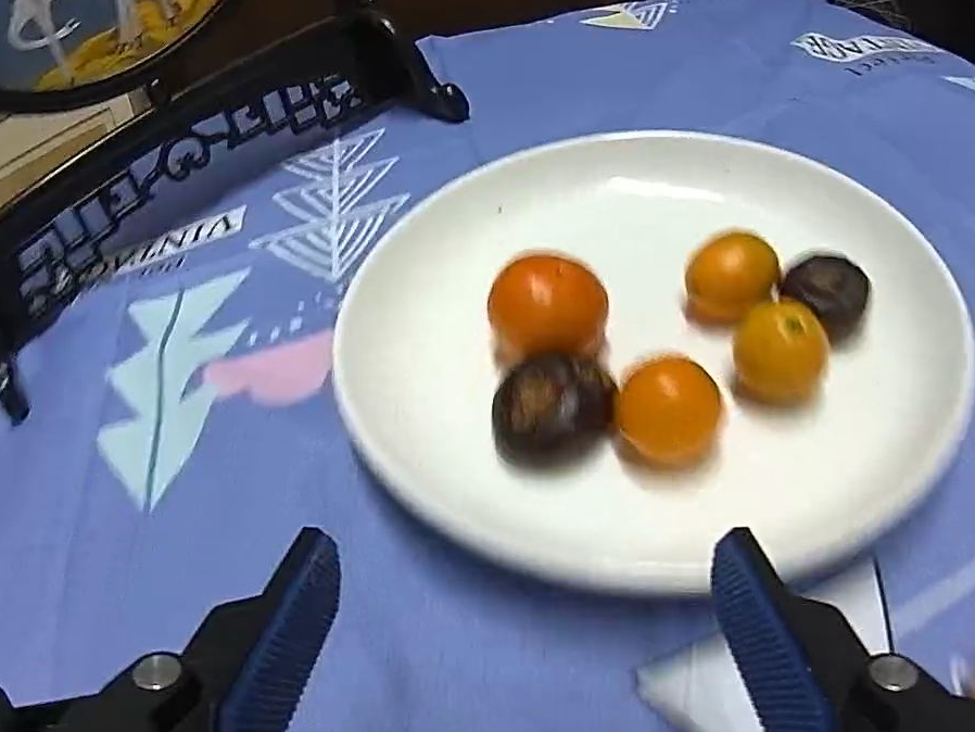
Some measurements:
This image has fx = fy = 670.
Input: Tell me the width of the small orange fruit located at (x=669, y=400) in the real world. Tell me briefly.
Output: Something like 4 centimetres.
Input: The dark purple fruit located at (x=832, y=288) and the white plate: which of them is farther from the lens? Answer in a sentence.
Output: It's the dark purple fruit.
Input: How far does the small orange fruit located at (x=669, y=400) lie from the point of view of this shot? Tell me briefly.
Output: Approximately 21 centimetres.
